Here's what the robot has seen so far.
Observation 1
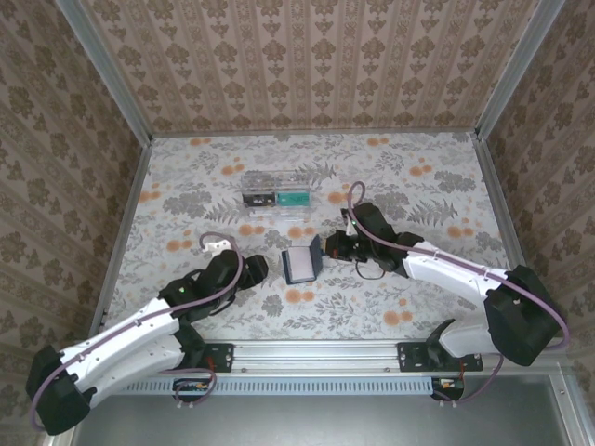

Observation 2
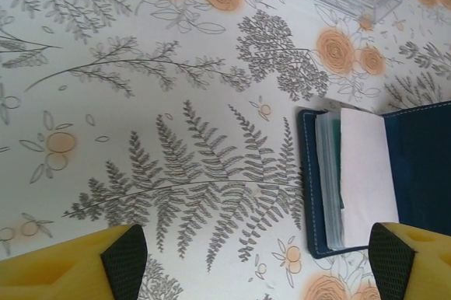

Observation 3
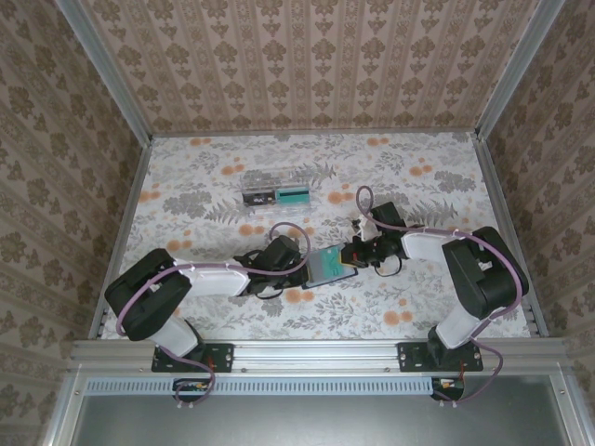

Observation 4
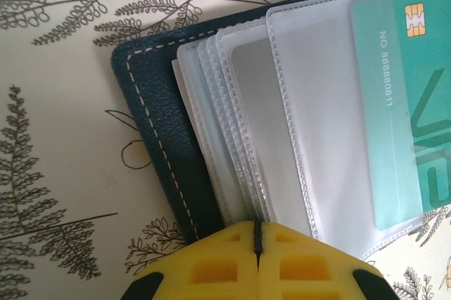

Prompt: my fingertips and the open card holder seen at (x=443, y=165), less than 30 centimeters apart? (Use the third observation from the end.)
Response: yep

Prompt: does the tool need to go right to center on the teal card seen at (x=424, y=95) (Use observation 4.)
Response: yep

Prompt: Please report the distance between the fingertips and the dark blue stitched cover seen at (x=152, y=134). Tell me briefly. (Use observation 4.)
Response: It's 4.5 centimeters.

